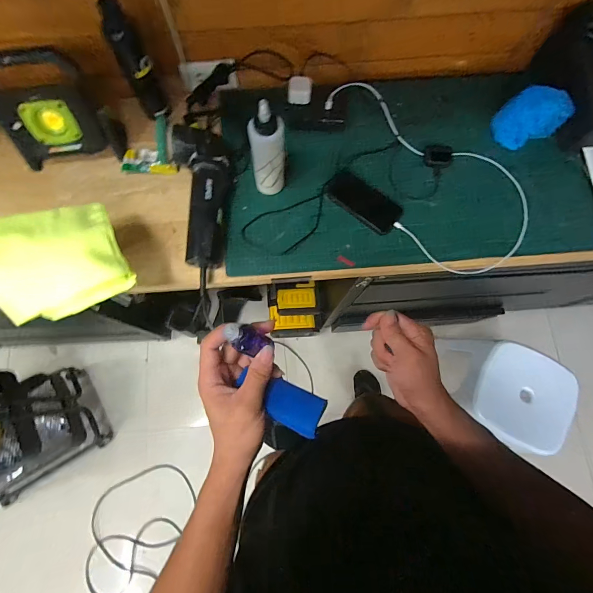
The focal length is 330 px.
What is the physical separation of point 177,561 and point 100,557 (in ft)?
4.573

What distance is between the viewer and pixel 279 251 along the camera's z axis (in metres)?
0.680

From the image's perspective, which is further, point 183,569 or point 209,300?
point 209,300

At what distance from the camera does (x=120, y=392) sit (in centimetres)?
140.0

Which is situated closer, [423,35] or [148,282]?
[148,282]

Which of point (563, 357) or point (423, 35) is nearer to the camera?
point (423, 35)

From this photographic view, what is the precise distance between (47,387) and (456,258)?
1.395m

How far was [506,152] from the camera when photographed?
751 millimetres

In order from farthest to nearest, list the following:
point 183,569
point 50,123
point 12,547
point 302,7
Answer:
point 12,547
point 302,7
point 50,123
point 183,569

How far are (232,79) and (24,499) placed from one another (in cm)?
169.7

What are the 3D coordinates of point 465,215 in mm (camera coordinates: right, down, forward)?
(354, -171, 712)

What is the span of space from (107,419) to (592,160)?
1.782 m

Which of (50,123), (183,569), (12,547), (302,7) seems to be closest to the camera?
(183,569)

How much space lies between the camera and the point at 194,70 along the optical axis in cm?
72.6

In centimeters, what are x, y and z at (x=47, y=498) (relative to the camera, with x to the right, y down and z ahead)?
(-104.0, 84.2, 134.4)

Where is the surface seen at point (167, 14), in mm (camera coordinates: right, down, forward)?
(-248, -537, 625)

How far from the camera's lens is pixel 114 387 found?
1.394 m

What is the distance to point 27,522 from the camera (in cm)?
133.3

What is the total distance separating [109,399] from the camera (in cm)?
139.1

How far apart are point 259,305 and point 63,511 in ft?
4.057

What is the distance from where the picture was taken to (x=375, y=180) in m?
0.707

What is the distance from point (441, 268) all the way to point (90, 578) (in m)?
1.708

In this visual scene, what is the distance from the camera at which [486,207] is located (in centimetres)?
71.8
